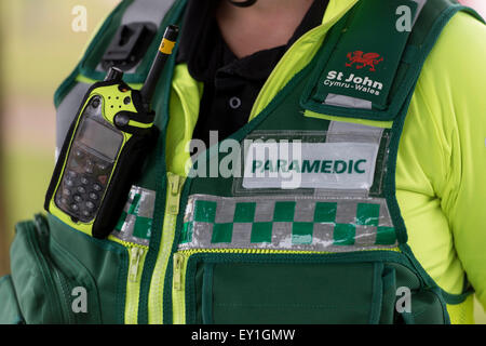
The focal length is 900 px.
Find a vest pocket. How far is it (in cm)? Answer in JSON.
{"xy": [301, 291], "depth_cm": 77.4}
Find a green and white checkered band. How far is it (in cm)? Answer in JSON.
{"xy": [287, 223], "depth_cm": 78.4}
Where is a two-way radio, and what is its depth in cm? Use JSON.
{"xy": [105, 149], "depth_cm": 83.3}
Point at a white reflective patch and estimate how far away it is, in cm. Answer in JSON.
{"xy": [310, 165], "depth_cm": 78.8}
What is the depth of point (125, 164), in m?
0.82
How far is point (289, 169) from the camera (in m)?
0.79
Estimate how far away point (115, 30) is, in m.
0.95
